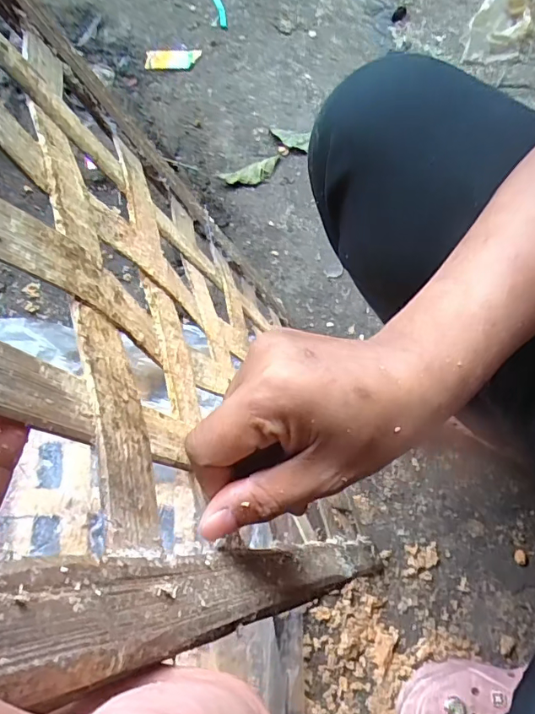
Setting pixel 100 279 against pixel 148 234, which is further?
pixel 148 234

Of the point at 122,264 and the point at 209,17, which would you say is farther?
the point at 209,17

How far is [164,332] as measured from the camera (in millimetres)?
273

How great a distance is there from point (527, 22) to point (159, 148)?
2.198 feet

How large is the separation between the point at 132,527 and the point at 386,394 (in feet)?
0.361

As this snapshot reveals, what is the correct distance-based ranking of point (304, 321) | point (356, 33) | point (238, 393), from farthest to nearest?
point (356, 33) > point (304, 321) > point (238, 393)

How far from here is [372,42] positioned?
3.185 ft

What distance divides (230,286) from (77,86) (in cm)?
19.7

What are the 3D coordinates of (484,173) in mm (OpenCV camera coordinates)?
(183, -154, 424)

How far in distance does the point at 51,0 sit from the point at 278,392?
3.701 feet

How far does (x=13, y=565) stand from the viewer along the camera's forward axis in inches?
4.44

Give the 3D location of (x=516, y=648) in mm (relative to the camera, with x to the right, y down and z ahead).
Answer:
(259, 303, 524)

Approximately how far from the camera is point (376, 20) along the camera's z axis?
100.9 centimetres

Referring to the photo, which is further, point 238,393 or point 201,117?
point 201,117

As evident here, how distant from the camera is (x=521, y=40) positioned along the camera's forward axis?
0.887 metres

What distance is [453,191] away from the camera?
43.1 cm

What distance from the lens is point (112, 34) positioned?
0.981m

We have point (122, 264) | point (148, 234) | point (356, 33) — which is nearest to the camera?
point (122, 264)

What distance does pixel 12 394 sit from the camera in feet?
0.454

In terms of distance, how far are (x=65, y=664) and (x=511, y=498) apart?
591mm

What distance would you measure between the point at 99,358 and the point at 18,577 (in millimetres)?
90

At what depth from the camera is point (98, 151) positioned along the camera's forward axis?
294 millimetres

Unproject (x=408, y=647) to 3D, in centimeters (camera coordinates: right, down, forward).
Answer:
(14.8, 30.4, 52.8)
